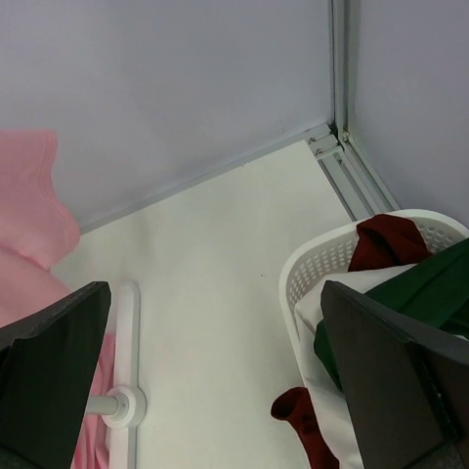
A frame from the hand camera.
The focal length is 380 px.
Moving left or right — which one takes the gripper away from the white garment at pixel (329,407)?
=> Left
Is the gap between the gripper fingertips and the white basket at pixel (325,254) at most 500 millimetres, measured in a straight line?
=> Yes
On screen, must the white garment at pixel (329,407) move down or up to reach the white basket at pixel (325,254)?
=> Up
